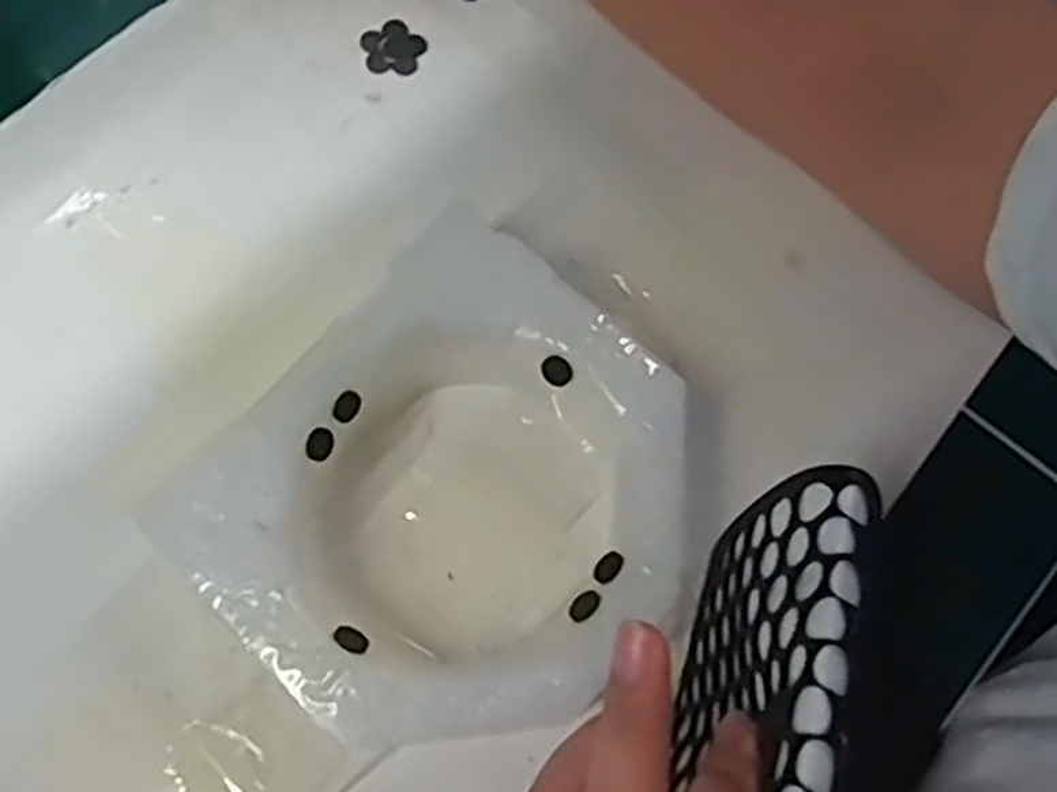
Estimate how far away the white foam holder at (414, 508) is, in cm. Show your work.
Endpoints: (287, 691), (643, 346)
Actual size ≈ 15.7 cm
Size in the image = √((643 - 287)² + (691 - 346)²) = 496 px
Focal length ≈ 930 px
Depth = focal length × actual size / size in the image = 930 × 15.7 / 496 = 29.4 cm
